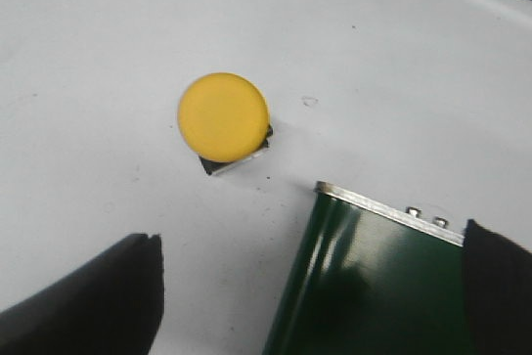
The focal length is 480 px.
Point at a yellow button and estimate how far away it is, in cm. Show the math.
Position in the image: (222, 109)
Edge pixels: (178, 117), (268, 117)
Apparent span = 268 - 178 = 90 px
Actual span: about 3.8 cm
Distance from the camera = focal length * actual span / apparent span = 480 * 3.8 / 90 = 20.3 cm
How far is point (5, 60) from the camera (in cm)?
26.5
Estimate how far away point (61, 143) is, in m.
0.26
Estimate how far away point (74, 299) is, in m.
0.08
